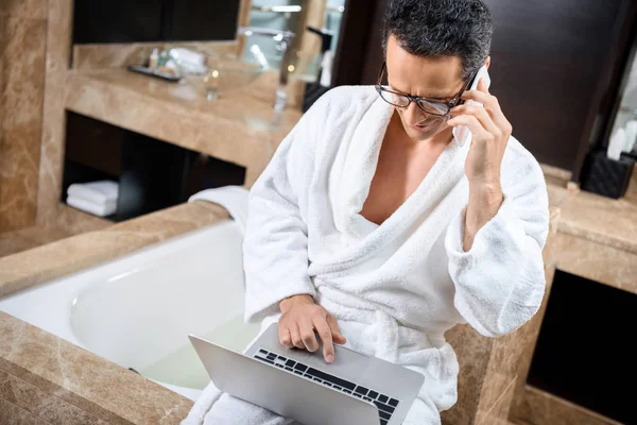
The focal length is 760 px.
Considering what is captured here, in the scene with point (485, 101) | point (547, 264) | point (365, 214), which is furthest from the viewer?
point (547, 264)

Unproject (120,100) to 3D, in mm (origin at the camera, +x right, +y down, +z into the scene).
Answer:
(-759, -429, 2910)

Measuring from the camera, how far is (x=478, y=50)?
1.24 meters

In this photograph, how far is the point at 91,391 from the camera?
1.43 m

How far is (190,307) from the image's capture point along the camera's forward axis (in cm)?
223

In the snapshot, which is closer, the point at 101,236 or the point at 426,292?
the point at 426,292

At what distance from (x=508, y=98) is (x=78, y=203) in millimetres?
1770

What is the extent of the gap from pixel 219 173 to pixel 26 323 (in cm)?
142

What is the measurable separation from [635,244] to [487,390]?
0.70 m

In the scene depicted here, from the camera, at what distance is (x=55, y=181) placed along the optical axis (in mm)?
3219

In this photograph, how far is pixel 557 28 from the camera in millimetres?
2498

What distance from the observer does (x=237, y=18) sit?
3117mm

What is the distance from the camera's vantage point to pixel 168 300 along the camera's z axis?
7.00 ft

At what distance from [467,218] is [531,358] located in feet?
4.36

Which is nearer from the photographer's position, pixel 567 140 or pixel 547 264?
pixel 547 264

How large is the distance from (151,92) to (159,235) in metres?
0.96

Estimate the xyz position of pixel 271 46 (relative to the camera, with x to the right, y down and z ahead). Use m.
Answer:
(-0.19, -0.67, 3.06)

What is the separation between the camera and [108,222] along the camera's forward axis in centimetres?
314

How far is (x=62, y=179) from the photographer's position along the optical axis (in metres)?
3.22

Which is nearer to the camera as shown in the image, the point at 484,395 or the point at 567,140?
the point at 484,395

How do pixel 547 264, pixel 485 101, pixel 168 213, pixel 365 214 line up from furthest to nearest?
1. pixel 168 213
2. pixel 547 264
3. pixel 365 214
4. pixel 485 101

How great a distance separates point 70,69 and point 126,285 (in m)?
1.40

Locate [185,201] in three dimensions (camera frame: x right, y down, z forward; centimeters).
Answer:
(-55, -5, 316)
